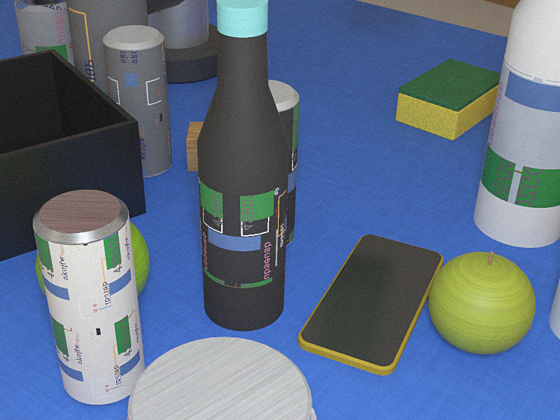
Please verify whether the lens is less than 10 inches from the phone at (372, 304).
No.
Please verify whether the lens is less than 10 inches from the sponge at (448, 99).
No.
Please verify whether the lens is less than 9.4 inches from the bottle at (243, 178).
No.
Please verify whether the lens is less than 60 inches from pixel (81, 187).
Yes.
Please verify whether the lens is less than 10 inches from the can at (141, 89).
No.
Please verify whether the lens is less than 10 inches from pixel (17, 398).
No.
